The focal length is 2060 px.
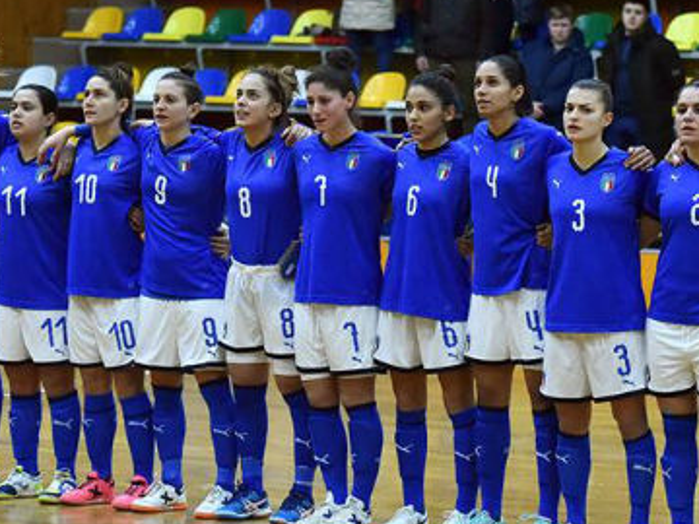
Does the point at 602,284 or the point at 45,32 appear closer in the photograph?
the point at 602,284

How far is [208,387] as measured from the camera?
911 cm

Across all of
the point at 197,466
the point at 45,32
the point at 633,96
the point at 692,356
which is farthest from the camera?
the point at 45,32

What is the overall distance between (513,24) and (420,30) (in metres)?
0.79

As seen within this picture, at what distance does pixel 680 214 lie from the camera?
7.90 m

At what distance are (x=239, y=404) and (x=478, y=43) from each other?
27.2 ft

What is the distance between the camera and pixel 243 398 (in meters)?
9.01

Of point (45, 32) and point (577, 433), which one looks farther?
point (45, 32)

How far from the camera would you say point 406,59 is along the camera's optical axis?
759 inches

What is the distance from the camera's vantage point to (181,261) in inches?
354

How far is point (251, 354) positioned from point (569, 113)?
5.91 feet

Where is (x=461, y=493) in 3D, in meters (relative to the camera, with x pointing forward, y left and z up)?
(8.59, -0.47, -0.97)

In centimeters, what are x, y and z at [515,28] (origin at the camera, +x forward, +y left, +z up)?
(1739, -140, 198)

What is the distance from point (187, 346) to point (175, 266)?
349 mm

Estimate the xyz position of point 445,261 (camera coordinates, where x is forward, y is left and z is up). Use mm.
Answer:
(8429, -393, 4)

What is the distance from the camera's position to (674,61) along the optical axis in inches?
608

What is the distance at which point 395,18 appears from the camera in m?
18.5

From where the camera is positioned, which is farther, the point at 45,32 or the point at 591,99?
the point at 45,32

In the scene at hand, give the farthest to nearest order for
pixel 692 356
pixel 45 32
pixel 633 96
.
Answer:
pixel 45 32 > pixel 633 96 > pixel 692 356

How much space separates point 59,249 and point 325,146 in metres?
1.43

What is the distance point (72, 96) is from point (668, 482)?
40.8ft

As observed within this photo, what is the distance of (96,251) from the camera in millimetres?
9129

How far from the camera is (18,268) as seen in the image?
932 centimetres
